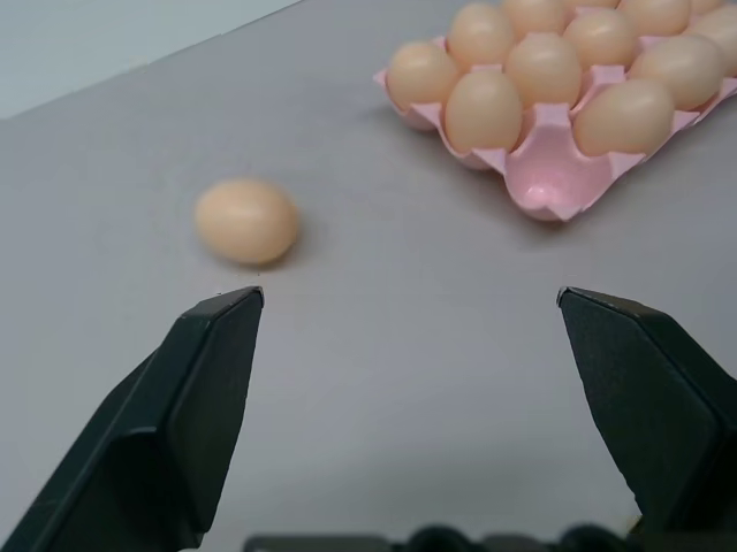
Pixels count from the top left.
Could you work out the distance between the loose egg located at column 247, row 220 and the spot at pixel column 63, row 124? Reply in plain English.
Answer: Just about 17.6 centimetres.
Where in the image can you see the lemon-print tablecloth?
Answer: This image doesn't seem to have a lemon-print tablecloth in it.
